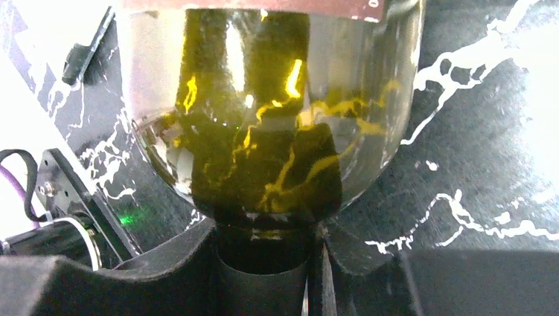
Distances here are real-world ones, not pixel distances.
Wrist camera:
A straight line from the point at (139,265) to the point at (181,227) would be 16.3 centimetres long.
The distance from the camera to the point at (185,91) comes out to 6.9 centimetres.
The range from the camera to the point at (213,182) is 7.6 centimetres.
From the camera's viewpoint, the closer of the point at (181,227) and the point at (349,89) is the point at (349,89).
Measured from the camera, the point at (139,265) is 7.1 centimetres away.
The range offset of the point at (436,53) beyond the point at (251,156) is 5.3 centimetres.
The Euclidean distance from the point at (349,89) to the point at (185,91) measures 3.5 centimetres.
